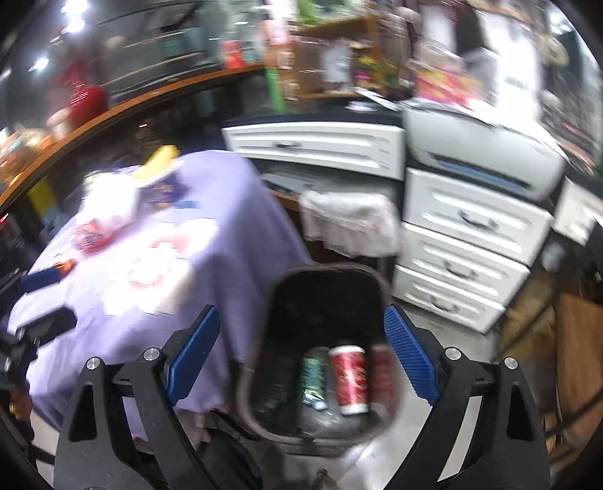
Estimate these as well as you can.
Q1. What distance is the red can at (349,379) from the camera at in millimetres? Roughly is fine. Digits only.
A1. 451

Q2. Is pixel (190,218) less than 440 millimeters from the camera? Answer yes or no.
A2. Yes.

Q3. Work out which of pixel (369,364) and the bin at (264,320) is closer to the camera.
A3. bin at (264,320)

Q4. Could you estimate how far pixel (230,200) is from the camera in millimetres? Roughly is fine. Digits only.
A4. 311

